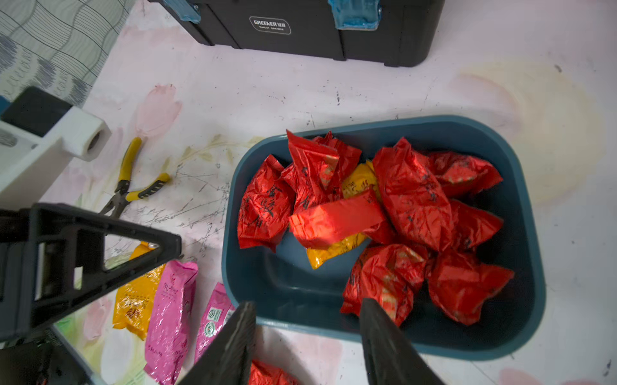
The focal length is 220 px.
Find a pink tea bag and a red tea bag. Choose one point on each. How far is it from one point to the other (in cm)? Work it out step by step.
Pink tea bag: at (168, 329), depth ≈ 24.5 cm
Red tea bag: at (264, 214), depth ≈ 23.3 cm
Difference in the image plane ≈ 16.7 cm
Depth difference = 24.5 − 23.3 = 1.2 cm
Distance = √(difference in the image plane² + depth difference²) = √(16.7² + 1.2²) = 16.7 cm
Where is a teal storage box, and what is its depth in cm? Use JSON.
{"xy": [296, 294], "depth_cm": 23.7}
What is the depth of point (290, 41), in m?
0.30
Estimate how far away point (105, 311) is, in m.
0.33
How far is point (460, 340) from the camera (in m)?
0.15
